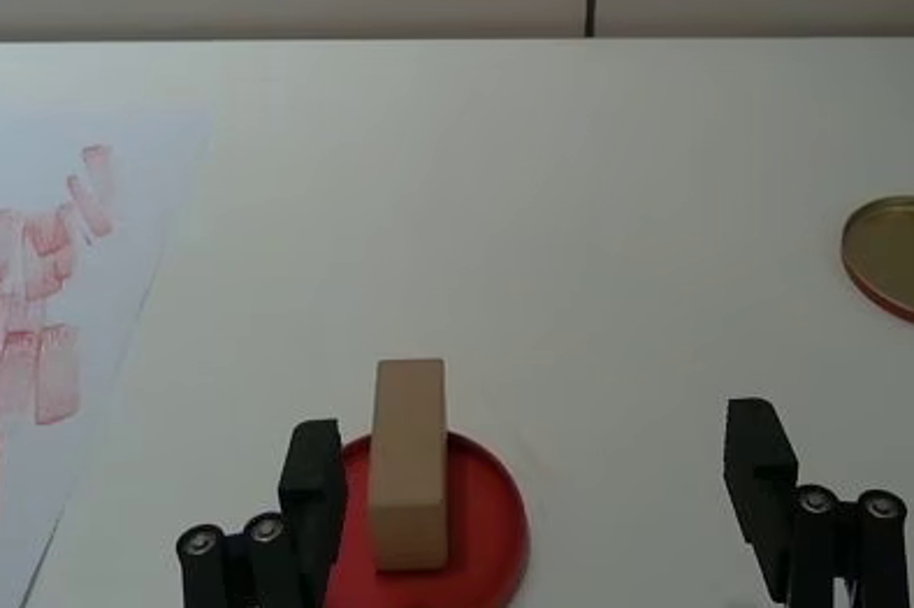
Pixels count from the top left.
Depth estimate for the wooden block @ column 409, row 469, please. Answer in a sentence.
The distance from the camera to the wooden block @ column 409, row 469 comes out to 223 millimetres.
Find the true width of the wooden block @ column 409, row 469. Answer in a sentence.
The span of the wooden block @ column 409, row 469 from edge to edge is 18 millimetres.
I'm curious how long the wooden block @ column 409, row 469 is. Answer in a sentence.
Along its longest axis, the wooden block @ column 409, row 469 measures 53 millimetres.
